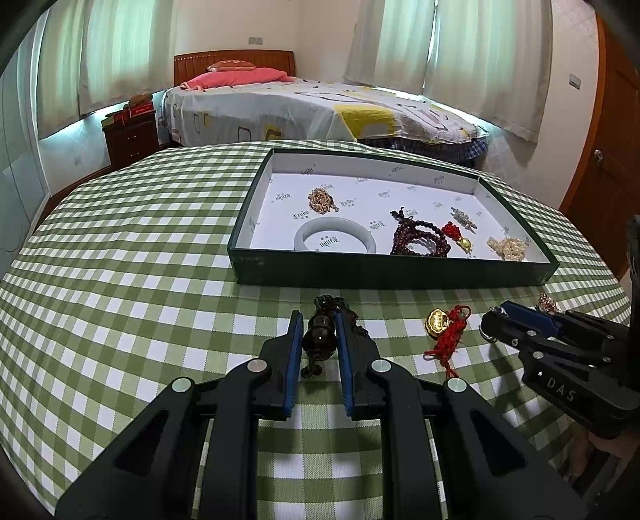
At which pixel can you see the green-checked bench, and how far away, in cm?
(120,280), 16.2 cm

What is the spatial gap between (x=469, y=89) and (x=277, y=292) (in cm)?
180.4

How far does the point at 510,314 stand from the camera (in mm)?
145

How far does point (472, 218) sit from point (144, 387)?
385 mm

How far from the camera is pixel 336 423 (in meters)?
0.110

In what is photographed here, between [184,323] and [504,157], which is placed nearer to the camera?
[184,323]

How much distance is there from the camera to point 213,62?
5.316ft

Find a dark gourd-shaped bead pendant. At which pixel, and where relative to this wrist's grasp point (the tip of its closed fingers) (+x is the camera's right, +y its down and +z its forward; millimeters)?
[319,334], offset (-1, 0, -22)

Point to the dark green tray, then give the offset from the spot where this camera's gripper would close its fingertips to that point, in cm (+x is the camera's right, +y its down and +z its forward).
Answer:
(392,272), offset (5.1, -2.5, 3.8)

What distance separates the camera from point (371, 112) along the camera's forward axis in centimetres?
54.2

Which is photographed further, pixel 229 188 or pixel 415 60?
pixel 415 60

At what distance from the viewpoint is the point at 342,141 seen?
51.8 cm

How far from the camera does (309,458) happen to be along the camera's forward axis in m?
0.094

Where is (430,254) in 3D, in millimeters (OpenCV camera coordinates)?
(102, -3, 215)

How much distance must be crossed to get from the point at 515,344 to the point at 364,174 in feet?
0.930

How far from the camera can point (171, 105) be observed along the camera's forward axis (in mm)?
1331

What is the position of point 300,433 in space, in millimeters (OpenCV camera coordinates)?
(-10, 91, 104)

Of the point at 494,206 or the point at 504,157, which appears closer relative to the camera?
the point at 494,206

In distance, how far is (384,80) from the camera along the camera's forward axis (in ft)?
5.031

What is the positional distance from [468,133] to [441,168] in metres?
1.149
